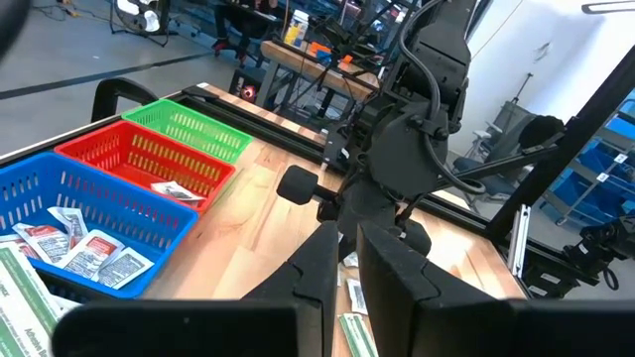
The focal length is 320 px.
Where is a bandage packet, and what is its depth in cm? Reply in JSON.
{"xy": [93, 253], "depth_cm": 27.9}
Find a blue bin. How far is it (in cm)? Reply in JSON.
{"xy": [47, 181], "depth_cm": 29.8}
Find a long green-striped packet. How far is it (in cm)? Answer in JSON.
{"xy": [30, 308], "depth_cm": 19.0}
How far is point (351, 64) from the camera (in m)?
2.077
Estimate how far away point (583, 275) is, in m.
0.724
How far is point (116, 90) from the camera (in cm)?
52.3
